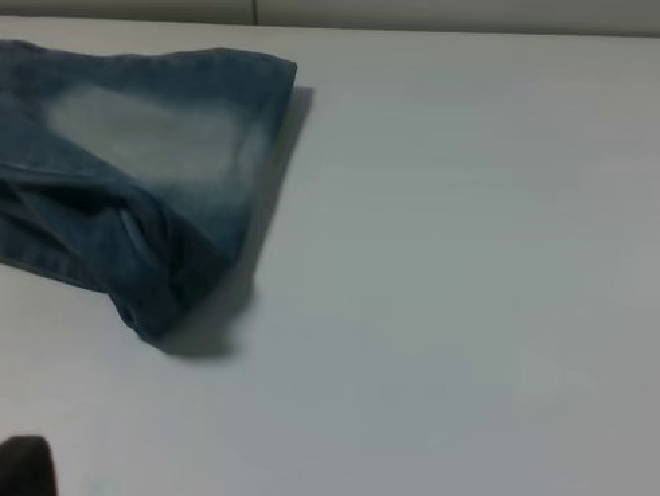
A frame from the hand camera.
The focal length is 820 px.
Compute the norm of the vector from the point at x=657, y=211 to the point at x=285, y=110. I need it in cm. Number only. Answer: 25.4
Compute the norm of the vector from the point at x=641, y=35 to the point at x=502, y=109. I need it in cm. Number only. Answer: 15.5
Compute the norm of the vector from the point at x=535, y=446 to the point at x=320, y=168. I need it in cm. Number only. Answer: 23.4
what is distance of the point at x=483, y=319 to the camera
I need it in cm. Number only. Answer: 46.2
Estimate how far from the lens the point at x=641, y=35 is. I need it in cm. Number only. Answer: 65.8
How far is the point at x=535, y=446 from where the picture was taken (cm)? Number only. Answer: 40.6
